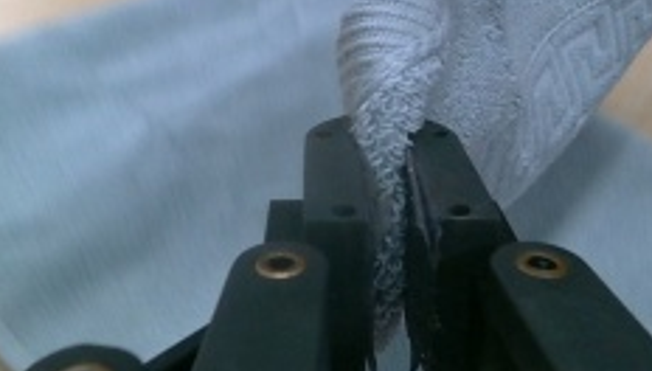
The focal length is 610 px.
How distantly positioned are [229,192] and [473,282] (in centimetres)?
22.4

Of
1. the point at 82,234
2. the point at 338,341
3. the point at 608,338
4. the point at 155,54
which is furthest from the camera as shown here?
the point at 155,54

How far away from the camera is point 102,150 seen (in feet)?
0.956

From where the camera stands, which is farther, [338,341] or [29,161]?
[29,161]

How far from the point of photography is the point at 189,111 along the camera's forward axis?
1.066 feet

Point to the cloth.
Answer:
[510, 46]

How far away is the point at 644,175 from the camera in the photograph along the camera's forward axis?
392mm

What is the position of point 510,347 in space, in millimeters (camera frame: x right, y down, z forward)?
(19, 17, 66)

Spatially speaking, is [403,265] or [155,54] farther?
[155,54]

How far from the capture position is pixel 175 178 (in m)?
0.291

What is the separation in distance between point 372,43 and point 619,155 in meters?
0.333

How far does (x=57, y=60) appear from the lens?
1.067ft

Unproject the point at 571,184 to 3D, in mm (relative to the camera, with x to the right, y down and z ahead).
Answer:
(147, -1, 369)

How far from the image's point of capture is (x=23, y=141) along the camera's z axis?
11.11 inches

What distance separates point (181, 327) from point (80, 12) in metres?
0.216

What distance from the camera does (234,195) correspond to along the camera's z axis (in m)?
0.294

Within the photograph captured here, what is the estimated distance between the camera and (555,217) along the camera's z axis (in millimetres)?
344

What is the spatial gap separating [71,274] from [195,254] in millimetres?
50
